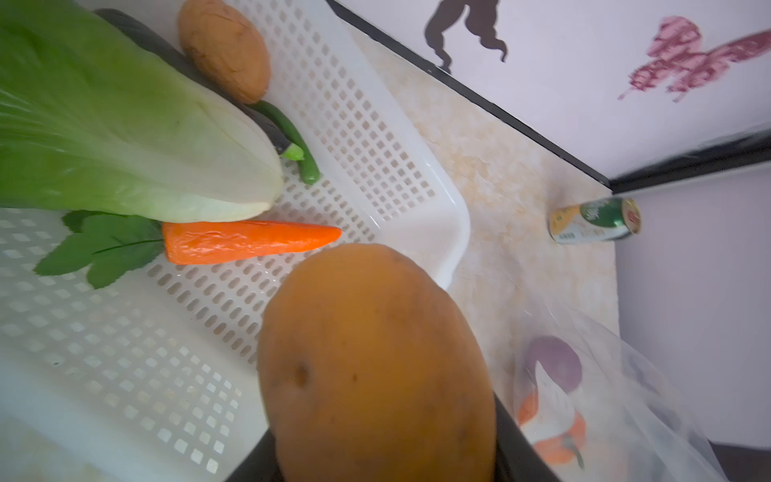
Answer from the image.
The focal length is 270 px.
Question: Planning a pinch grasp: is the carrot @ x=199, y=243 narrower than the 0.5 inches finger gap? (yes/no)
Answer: No.

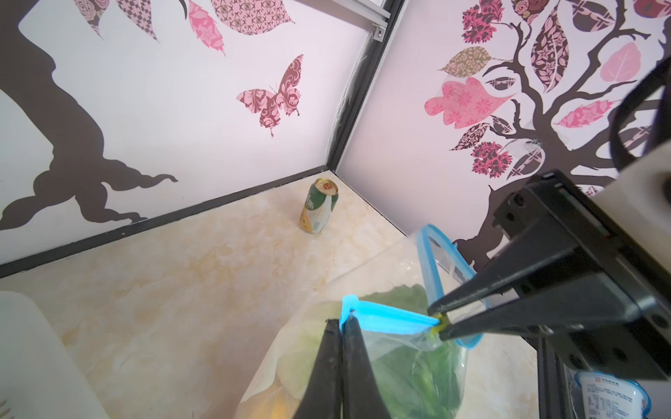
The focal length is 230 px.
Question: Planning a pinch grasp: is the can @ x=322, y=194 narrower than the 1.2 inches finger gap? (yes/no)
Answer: No.

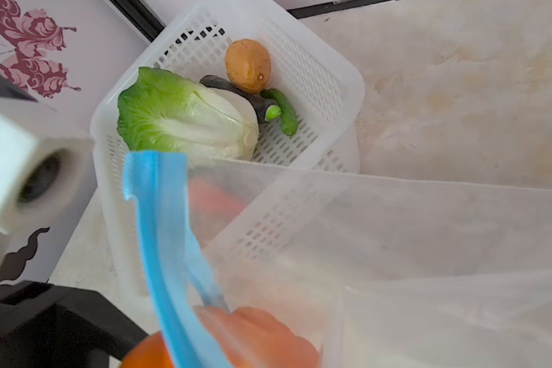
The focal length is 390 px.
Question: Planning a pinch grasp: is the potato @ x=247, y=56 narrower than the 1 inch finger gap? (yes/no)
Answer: No.

